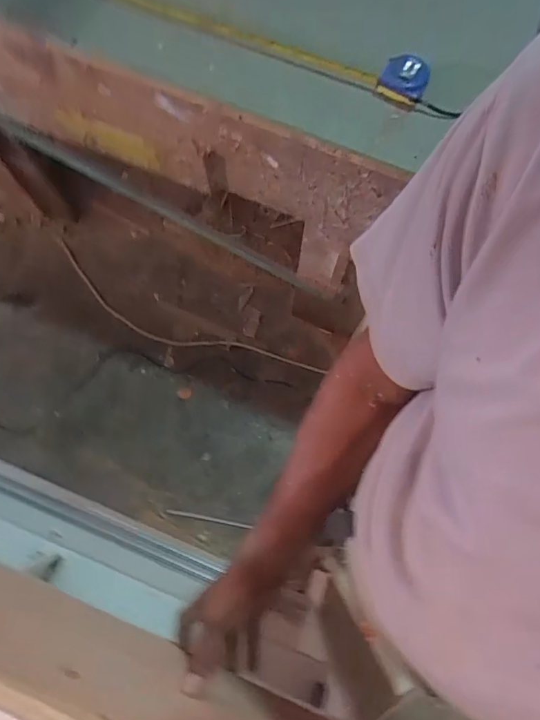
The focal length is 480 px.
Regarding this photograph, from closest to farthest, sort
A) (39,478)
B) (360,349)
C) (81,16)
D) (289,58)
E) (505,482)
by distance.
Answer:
(505,482)
(360,349)
(289,58)
(81,16)
(39,478)

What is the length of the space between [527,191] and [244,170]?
742 mm

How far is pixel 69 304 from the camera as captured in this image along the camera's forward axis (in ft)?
5.155

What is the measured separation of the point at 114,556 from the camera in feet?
3.924

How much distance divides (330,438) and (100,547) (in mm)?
981

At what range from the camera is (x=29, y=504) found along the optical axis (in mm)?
1274

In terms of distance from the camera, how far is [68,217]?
1641 millimetres

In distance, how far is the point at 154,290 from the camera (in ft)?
5.082

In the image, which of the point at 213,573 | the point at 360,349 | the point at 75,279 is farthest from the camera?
the point at 75,279

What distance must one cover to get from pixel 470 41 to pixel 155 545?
1273 millimetres

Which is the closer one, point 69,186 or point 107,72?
point 107,72

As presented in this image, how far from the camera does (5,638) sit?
1.334ft

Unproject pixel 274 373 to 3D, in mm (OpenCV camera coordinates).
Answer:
(14, 41, 1449)

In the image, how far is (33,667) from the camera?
38.0cm

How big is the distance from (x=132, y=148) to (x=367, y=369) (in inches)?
31.21

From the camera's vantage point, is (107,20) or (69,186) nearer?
(107,20)

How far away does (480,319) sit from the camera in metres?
0.226

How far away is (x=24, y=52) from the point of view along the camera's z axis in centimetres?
85.5

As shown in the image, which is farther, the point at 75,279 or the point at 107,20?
the point at 75,279

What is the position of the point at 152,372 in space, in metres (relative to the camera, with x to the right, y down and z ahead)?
(-0.355, 0.037, 1.467)

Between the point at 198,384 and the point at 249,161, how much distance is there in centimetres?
77.7

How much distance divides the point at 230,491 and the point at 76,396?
0.546 metres

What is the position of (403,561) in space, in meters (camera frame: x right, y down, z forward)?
(0.093, 0.139, 0.333)
